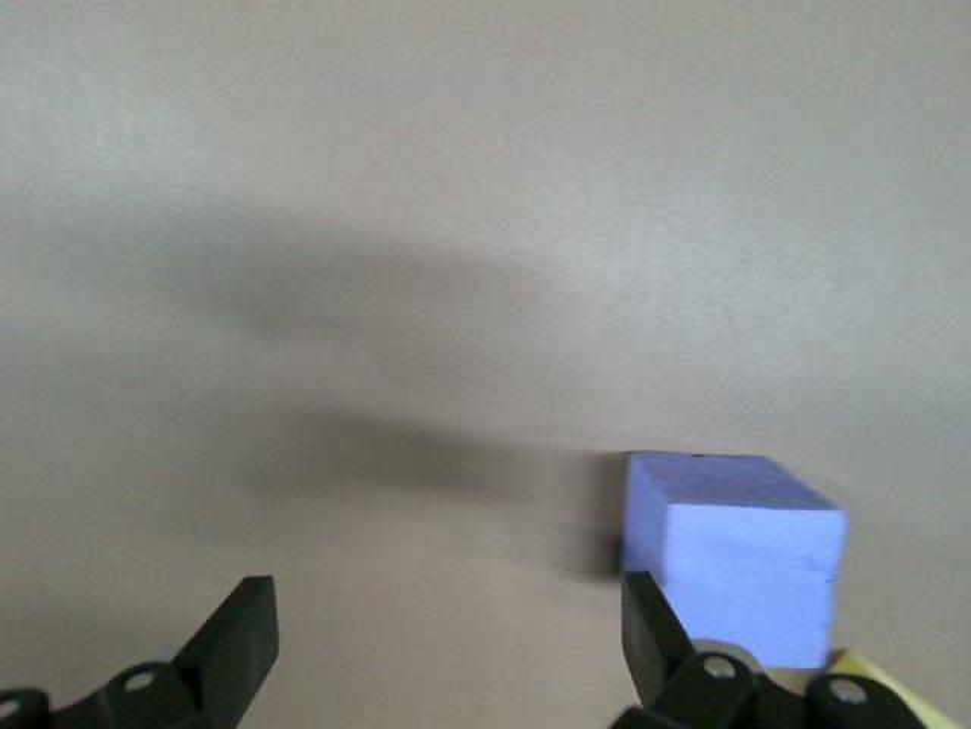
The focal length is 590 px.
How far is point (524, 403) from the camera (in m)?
0.24
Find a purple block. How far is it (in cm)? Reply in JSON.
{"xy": [739, 545], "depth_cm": 19.5}
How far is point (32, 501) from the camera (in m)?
0.25
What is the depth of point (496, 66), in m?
0.22
